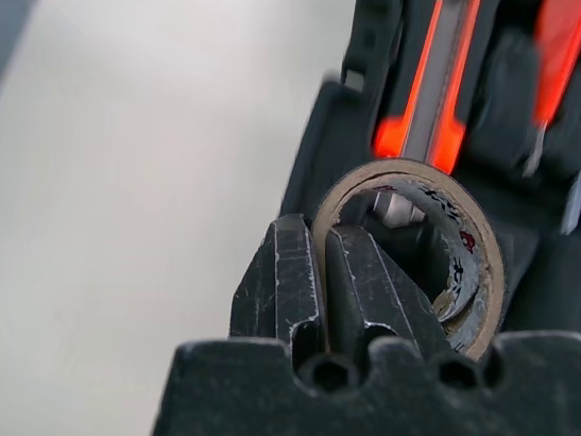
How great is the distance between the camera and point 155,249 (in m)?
0.15

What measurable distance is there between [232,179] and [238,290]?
0.296 feet

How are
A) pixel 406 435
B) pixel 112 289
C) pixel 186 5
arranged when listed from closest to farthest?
pixel 406 435 < pixel 112 289 < pixel 186 5

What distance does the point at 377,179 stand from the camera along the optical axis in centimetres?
10.3

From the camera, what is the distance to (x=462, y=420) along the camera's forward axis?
0.05m

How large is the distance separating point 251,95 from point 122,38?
5.9 cm

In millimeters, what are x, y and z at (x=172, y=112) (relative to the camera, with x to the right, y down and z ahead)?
(-47, -42, 166)

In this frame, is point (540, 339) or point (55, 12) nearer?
point (540, 339)

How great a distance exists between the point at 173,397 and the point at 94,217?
115 millimetres

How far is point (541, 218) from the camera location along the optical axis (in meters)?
0.15

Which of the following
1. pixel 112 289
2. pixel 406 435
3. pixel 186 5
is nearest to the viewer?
pixel 406 435

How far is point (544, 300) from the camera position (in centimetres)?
13.5

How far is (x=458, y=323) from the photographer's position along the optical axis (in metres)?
0.10

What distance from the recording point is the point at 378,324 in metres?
0.06

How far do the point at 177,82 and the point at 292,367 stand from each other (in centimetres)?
14.1

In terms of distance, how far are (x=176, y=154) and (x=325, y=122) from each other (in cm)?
5.9

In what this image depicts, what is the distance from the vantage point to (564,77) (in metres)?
0.16

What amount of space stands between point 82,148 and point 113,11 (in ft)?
0.20

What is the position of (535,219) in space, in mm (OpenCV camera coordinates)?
(87, 1, 149)

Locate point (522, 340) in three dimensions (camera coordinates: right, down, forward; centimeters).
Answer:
(3.6, 1.9, 6.5)

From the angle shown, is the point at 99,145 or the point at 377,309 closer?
the point at 377,309

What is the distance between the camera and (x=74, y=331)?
0.14 m

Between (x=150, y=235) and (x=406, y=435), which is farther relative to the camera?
(x=150, y=235)
